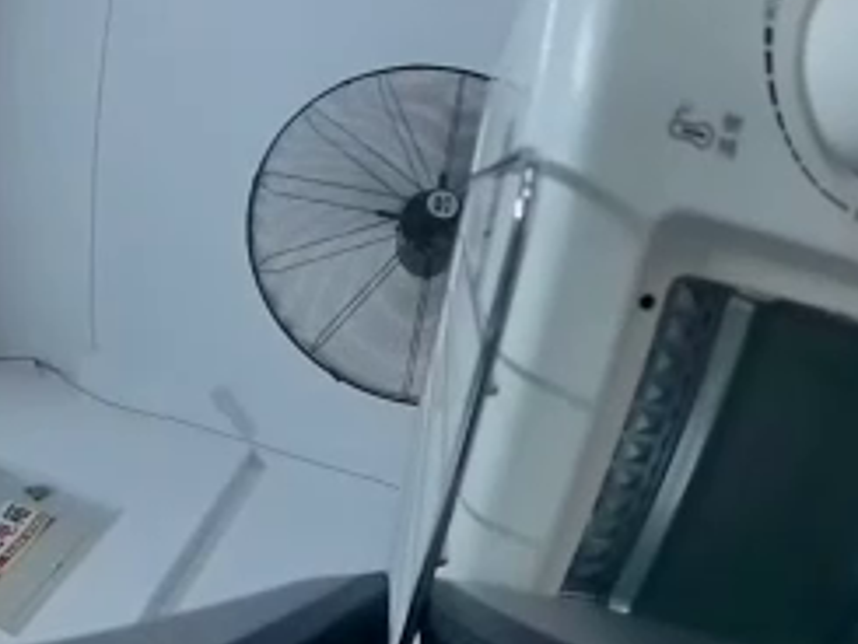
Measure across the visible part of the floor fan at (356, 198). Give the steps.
True size ≈ 64.4 cm
Opposite edges: (319, 364), (386, 67)
Size in pixels = √((386 - 319)² + (364 - 67)²) = 304 px
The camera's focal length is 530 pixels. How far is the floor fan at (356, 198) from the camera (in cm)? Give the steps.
Depth = focal length × true size / size in pixels = 530 × 64.4 / 304 = 112.3 cm
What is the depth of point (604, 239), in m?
0.093
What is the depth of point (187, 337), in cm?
160.8
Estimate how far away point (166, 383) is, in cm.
164.4
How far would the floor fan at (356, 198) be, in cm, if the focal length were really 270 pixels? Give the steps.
Depth = focal length × true size / size in pixels = 270 × 64.4 / 304 = 57.2 cm
